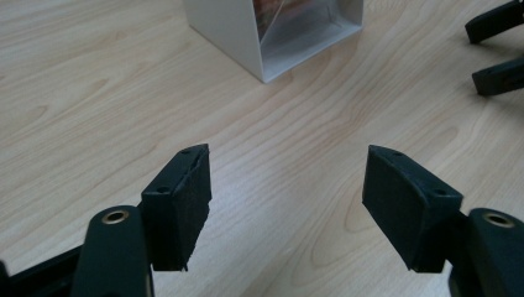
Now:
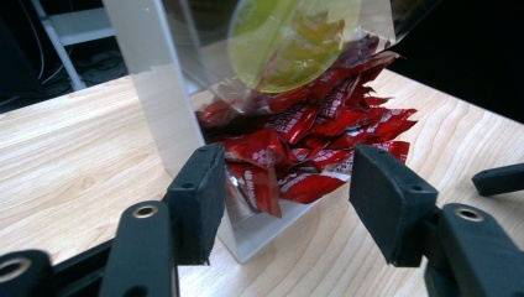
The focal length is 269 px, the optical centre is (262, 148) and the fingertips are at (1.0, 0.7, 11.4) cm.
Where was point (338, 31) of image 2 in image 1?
out of view
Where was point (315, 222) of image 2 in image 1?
[327, 59]
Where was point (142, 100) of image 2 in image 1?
out of view
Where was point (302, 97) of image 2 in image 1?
out of view
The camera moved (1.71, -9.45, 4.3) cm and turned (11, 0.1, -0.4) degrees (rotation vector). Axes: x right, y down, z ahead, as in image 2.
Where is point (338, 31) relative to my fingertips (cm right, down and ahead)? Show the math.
In image 1: out of view, so can't triangulate
Estimated depth ≈ 10.3 cm
Right of the camera = (x − centre x) × depth / focal length = (338 − 262) × 10.3 / 269 = 2.9 cm
Down from the camera = (y − centre y) × depth / focal length = (31 − 148) × 10.3 / 269 = -4.5 cm
From the fingertips = (right, down, depth) − fingertips = (2.9, -4.5, 10.3) − (1.0, 0.7, 11.4) = (1.9, -5.2, -1.1) cm
If I closed now, would that point be between the fingertips? no
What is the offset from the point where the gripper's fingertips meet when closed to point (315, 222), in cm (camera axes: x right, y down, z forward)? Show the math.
In image 1: (327, 59)
Lens distortion: small
Corrected for the turn = (327, 59) rotated by (-11, -0.1, 0.4) degrees = (324, 114)
Shift in y = 114 − 222 = -108 px
Pixels from centre = 114 − 148 = -34 px
Depth = (focal length × move down − pixels from centre × move ahead) / shift = (269 × (-9.45) − (-34) × 4.3) / (-108) = (-2542.05 − (-146.2)) / (-108) = -2395.85 / (-108) = 22.2 cm
Right of the camera = (x − centre x) × depth / focal length = (315 − 262) × 22.2 / 269 = 4.4 cm
Down from the camera = (y − centre y) × depth / focal length = (222 − 148) × 22.2 / 269 = 6.1 cm
From the fingertips = (right, down, depth) − fingertips = (4.4, 6.1, 22.2) − (1.0, 0.7, 11.4) = (3.4, 5.4, 10.8) cm
If I closed now, would that point be between the fingertips? no
